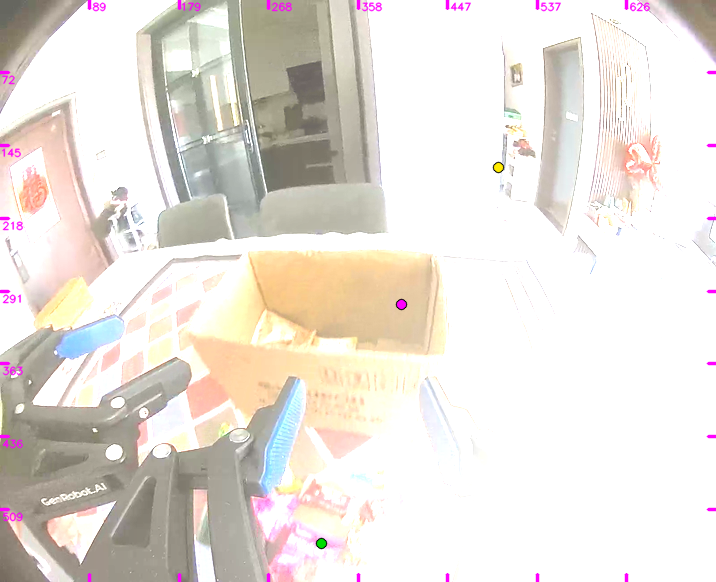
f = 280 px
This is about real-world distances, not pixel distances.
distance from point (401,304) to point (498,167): 1.212 m
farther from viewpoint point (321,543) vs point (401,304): point (401,304)
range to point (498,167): 1.108 m
